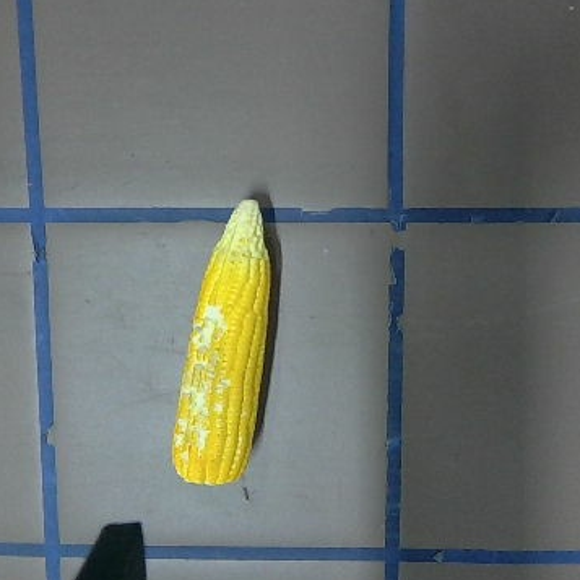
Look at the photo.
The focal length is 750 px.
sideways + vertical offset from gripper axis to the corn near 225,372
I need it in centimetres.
left 6.7 centimetres, down 4.2 centimetres
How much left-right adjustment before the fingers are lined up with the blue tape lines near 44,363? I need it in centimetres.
left 19.7 centimetres
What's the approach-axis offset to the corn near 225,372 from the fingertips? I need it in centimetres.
30.4 centimetres
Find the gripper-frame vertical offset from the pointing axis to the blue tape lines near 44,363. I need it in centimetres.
down 4.8 centimetres
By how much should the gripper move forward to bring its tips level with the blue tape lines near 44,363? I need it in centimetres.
35.2 centimetres
